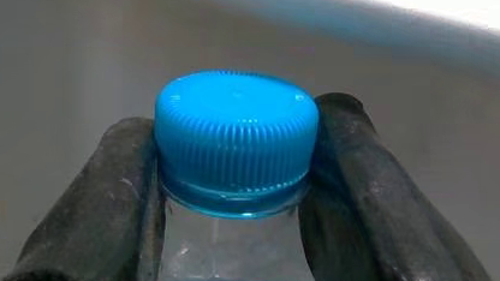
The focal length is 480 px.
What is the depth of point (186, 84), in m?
0.090
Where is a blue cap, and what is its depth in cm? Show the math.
Position in the image: (236, 133)
Edges: (156, 144), (314, 144)
Size in pixels = 314 − 156 = 158 px
Actual size ≈ 2.6 cm
Distance = focal length × actual size / size in pixels = 480 × 2.6 / 158 = 7.9 cm
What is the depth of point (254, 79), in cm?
9.1
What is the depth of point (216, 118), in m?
0.076
